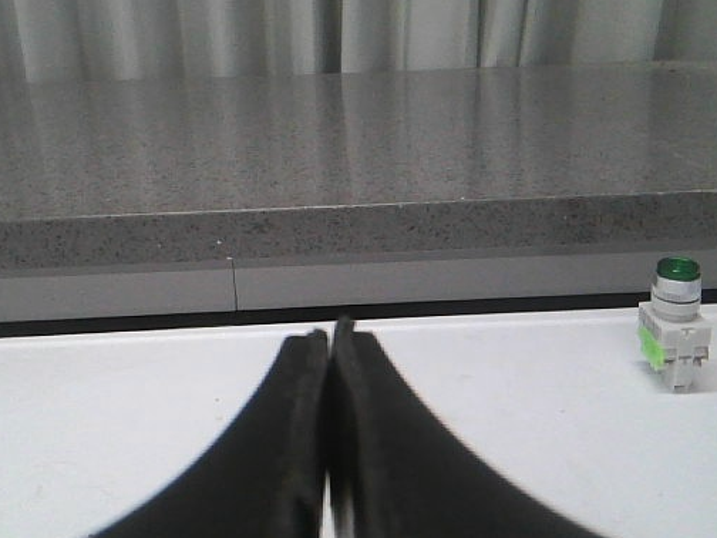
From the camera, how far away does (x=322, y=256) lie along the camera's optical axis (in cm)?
52.7

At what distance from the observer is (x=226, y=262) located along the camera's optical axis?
529 mm

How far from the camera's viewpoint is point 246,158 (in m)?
0.63

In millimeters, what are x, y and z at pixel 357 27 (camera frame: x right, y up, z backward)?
(-1, 375, -1063)

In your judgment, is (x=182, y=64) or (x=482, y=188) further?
(x=182, y=64)

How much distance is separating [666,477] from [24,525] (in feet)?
1.10

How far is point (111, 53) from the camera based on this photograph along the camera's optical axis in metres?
1.07

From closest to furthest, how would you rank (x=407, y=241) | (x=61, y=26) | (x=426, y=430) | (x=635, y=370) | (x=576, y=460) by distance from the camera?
(x=426, y=430)
(x=576, y=460)
(x=635, y=370)
(x=407, y=241)
(x=61, y=26)

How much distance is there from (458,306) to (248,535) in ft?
1.67

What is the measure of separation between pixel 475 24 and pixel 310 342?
1057mm

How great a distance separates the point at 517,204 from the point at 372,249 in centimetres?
11.0

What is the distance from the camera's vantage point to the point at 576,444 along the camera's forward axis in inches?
16.32

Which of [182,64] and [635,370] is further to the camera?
[182,64]

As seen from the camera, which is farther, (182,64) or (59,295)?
(182,64)

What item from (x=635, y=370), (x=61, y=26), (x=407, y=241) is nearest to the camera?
(x=635, y=370)

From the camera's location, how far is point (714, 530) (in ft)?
1.17

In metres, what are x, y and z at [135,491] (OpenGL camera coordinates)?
(-0.120, -0.119, -0.383)

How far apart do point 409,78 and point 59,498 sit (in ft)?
2.58

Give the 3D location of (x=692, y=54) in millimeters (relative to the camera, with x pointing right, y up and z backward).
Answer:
(558, 360, -1181)

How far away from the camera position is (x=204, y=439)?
422 mm

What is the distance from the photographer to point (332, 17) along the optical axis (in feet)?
3.53

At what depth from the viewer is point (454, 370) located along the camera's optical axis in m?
0.48

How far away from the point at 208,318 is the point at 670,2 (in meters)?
0.97
